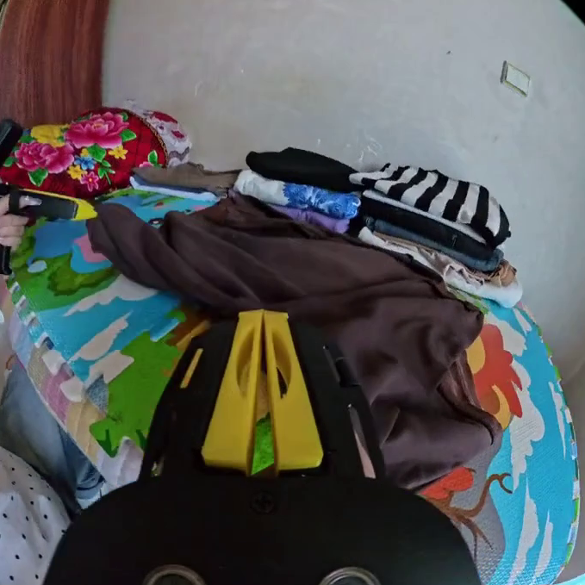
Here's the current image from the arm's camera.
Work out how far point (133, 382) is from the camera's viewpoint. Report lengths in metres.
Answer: 0.263 metres
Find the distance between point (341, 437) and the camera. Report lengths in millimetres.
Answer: 62 millimetres
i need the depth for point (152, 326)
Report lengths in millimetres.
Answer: 342 millimetres
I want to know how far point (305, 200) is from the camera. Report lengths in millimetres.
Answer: 746 millimetres
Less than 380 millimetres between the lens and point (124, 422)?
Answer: yep
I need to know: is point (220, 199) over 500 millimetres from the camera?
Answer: yep
